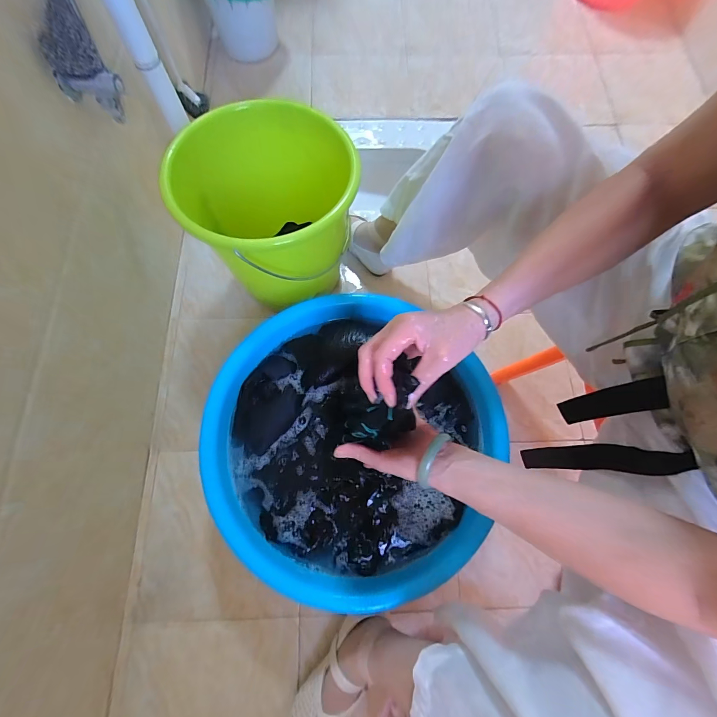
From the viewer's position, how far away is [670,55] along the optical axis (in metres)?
1.06

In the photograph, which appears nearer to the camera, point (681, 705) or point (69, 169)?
point (681, 705)

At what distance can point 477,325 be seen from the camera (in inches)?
12.69

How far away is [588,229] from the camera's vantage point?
0.32 m

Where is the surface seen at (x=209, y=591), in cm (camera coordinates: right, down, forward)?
(-28.0, 43.8, 63.8)

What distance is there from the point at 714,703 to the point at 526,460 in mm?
358

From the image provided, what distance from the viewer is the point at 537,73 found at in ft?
3.57

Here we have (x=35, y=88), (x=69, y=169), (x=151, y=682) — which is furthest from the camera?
(x=151, y=682)

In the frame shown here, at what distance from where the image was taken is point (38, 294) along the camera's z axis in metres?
0.47

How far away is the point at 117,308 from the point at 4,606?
17.05 inches

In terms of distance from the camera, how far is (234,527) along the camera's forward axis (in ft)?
1.73

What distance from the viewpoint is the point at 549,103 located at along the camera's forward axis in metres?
0.39

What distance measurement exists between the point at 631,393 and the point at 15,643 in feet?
2.53

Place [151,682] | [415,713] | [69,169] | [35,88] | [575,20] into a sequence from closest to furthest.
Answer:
[415,713] → [35,88] → [69,169] → [151,682] → [575,20]

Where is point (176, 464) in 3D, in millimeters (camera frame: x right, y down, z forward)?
(-378, 221, 704)

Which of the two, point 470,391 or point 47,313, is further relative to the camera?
point 470,391

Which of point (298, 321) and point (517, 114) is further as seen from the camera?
point (298, 321)

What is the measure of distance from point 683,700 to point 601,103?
1426mm

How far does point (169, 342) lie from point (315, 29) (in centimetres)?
119.6

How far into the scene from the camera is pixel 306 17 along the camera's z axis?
1118 millimetres

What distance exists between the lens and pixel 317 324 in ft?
2.13

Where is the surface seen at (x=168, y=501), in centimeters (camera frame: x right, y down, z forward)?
(-38.3, 28.8, 68.3)

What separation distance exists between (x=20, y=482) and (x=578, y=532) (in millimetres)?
646
